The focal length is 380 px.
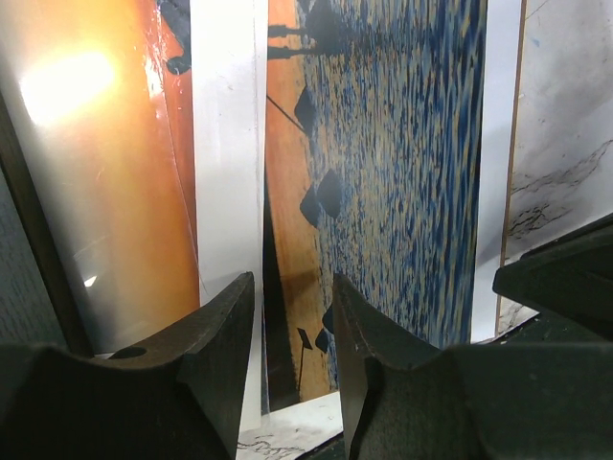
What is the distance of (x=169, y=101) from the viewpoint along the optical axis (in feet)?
0.405

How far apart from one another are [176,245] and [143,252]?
12 mm

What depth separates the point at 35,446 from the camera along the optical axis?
0.119 feet

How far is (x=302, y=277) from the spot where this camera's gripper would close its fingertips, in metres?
0.011

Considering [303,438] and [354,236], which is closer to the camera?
[354,236]

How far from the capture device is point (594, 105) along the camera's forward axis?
0.598 ft

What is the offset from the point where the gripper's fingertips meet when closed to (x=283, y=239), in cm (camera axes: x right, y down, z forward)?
(-0.4, -1.7, 0.2)

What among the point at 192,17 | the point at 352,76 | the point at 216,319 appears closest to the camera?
the point at 216,319

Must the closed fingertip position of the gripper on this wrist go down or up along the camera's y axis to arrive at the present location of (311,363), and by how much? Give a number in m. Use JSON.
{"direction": "down", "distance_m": 0.042}

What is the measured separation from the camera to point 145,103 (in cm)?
12.1

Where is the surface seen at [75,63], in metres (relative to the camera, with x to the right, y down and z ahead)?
(-0.071, -0.052, 0.112)

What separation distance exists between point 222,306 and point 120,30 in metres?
0.089

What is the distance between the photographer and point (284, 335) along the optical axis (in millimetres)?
166

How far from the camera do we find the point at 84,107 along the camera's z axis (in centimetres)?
11.7

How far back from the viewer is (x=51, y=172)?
0.119 meters

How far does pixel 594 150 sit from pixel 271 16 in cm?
17.6

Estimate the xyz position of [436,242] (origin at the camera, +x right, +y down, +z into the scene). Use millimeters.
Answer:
(59, 4, 176)

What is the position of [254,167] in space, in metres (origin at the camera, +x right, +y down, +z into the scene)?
(-0.020, -0.025, 0.139)

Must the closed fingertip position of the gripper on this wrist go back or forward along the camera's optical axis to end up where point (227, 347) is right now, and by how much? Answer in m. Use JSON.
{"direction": "back", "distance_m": 0.049}

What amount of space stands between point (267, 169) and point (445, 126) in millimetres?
78

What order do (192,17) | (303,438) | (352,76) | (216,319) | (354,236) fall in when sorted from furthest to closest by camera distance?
(303,438) > (354,236) > (352,76) > (192,17) > (216,319)

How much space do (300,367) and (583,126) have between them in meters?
0.182

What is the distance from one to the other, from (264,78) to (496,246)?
0.456ft

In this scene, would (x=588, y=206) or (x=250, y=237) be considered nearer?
(x=250, y=237)

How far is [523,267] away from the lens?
15.4 centimetres

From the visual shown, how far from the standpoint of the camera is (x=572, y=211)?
0.656ft

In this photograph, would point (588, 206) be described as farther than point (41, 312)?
Yes
